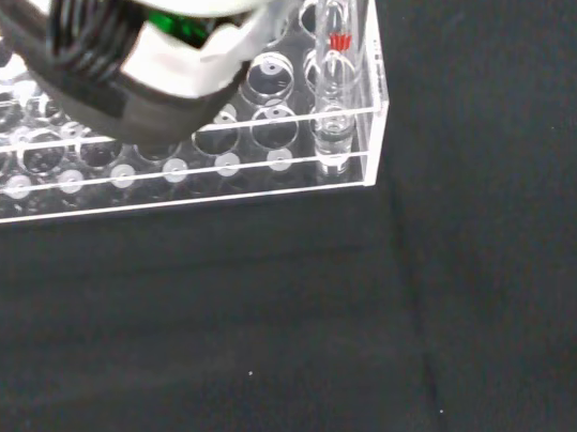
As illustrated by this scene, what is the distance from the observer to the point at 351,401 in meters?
0.26

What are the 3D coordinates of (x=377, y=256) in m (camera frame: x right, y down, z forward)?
(0.038, 0.017, 0.284)

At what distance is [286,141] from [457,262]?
0.305 feet

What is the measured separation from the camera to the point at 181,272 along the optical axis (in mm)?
286

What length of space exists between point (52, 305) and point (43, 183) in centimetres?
5.7

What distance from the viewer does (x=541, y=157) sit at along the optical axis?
11.63 inches

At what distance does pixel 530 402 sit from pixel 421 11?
188mm

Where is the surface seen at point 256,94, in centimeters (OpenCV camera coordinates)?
(-1.5, -5.7, 30.4)

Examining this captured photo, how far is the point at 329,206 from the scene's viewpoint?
0.29 meters

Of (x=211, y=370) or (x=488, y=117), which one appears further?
(x=488, y=117)

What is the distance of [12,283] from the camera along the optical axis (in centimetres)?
28.9

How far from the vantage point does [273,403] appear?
0.27m

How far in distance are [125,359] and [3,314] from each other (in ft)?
0.19

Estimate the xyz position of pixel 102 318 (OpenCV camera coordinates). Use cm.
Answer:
(-8.1, 4.4, 28.1)

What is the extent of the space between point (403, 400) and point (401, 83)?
145 millimetres

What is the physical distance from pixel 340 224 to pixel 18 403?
0.16 meters

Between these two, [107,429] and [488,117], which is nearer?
[107,429]

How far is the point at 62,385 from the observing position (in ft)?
0.89

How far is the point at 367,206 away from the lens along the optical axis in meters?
0.29

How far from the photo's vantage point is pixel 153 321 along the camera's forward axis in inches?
11.01
